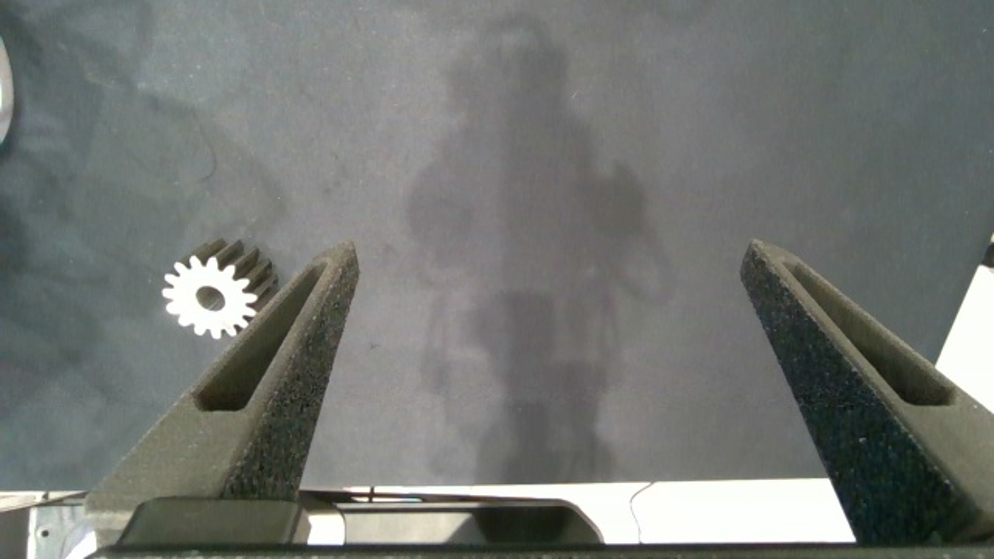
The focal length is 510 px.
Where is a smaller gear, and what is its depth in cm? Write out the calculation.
Pixel: (222, 281)
Edges: (180, 324), (256, 249)
Size in the image = √((256 - 180)² + (324 - 249)²) = 107 px
Real size ≈ 5.8 cm
Distance from the camera = focal length × real size / size in the image = 510 × 5.8 / 107 = 27.6 cm
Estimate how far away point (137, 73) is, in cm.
25.6
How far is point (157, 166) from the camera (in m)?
0.275
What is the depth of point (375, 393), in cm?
33.8
